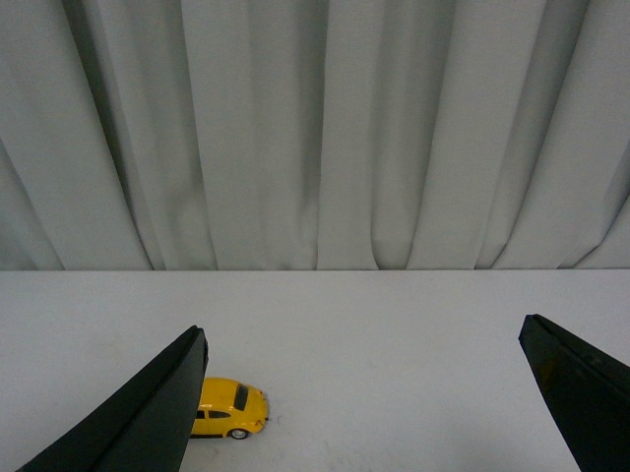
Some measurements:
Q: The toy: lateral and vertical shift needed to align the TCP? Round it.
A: Left by 8 centimetres and down by 22 centimetres.
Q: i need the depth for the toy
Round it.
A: ~33 centimetres.
